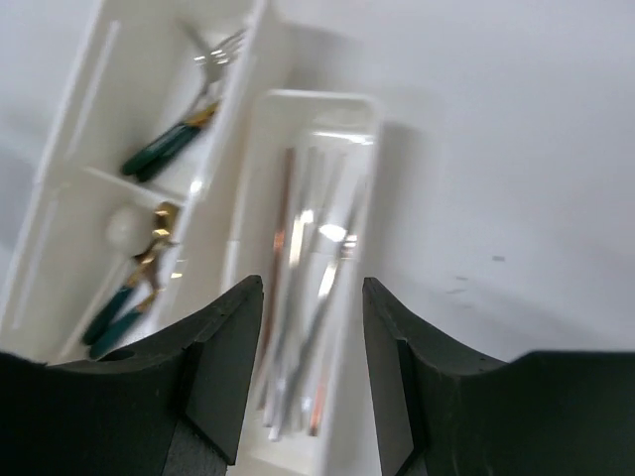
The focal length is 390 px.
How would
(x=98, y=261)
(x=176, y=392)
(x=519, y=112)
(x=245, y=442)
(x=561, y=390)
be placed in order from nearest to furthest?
(x=561, y=390)
(x=176, y=392)
(x=519, y=112)
(x=245, y=442)
(x=98, y=261)

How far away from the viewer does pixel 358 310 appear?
32.8 centimetres

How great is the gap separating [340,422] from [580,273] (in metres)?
0.223

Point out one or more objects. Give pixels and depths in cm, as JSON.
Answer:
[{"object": "blurred chopsticks", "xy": [298, 247], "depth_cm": 33.9}]

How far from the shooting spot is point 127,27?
1.067 feet

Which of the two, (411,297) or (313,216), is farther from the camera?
(313,216)

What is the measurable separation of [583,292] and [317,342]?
210 millimetres

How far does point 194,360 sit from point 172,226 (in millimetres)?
296

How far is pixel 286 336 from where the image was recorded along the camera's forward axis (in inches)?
13.31

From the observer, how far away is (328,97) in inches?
11.44

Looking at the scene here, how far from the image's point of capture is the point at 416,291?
1.032 ft

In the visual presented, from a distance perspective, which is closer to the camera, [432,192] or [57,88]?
[432,192]

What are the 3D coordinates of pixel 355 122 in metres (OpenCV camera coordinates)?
(0.024, -0.091, 0.315)

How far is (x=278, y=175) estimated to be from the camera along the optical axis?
1.104ft

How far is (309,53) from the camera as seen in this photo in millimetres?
346

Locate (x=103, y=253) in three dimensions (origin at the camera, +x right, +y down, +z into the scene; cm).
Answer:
(-22.1, 1.8, 38.4)

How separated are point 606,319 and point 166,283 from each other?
1.051 ft

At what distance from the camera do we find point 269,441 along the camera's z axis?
0.337 m
